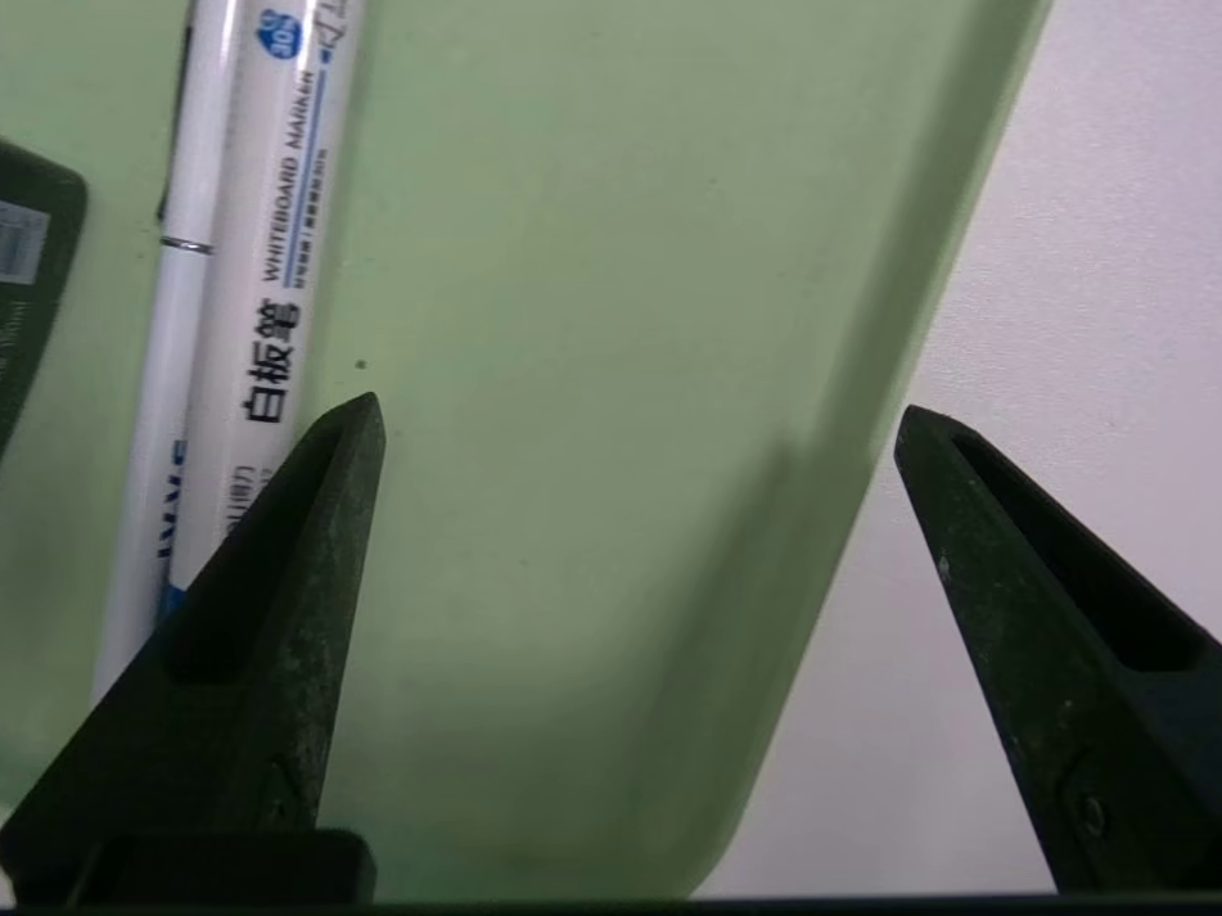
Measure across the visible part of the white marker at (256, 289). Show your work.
Physical size ≈ 1.5 cm
Edge pixels: (210, 283), (312, 297)
Size in pixels = sqrt((312 - 210)^2 + (297 - 283)^2) = 103 px
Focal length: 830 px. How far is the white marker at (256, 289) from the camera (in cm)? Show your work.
Distance from the camera = focal length * physical size / size in pixels = 830 * 1.5 / 103 = 12.1 cm
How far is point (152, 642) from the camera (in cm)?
7.7
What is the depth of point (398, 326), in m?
0.14
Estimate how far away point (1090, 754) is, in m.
0.08
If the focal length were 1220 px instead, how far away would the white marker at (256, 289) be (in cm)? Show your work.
Distance from the camera = focal length * physical size / size in pixels = 1220 * 1.5 / 103 = 17.8 cm
